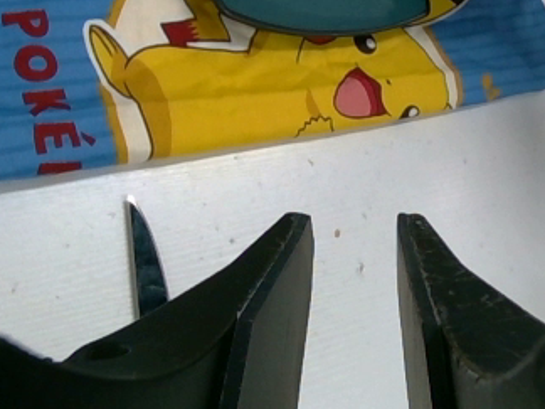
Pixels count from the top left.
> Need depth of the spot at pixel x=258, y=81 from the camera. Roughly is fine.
40 centimeters
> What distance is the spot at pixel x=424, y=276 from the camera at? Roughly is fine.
10 centimeters
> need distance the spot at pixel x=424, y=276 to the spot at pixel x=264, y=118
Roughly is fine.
30 centimeters
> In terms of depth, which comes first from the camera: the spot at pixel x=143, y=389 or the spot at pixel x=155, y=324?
The spot at pixel x=143, y=389
